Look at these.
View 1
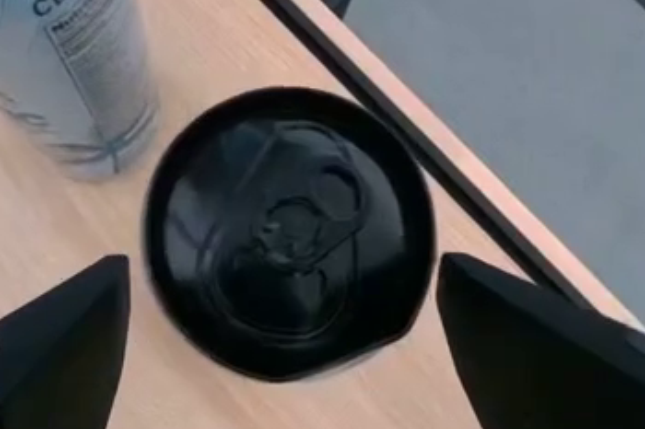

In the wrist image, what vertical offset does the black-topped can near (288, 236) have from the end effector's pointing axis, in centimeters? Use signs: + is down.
-0.6

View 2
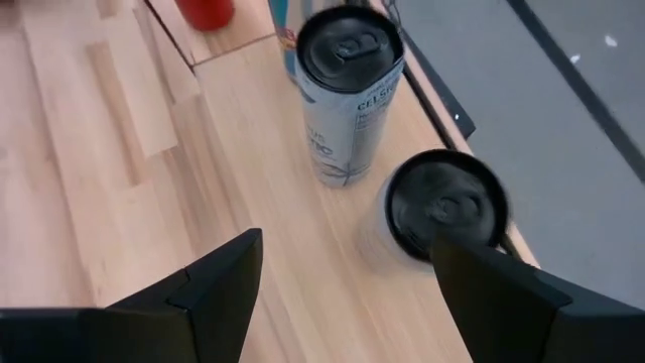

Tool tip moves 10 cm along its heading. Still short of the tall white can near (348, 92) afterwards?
no

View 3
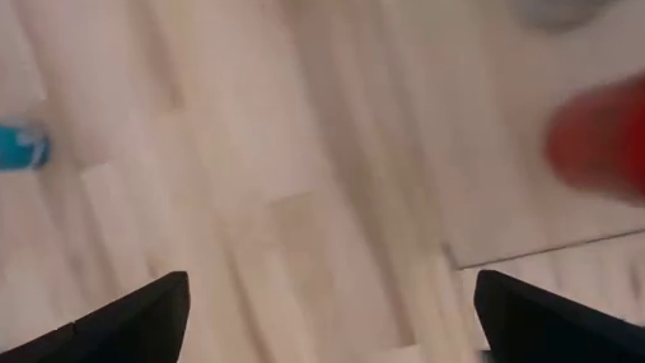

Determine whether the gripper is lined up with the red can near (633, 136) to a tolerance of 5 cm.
no

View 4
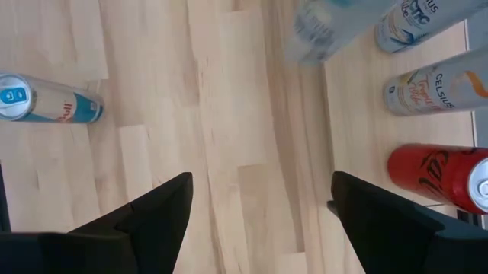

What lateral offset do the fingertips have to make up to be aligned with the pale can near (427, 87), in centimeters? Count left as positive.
-18.5

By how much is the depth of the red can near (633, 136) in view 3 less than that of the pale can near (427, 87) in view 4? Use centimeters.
9.8

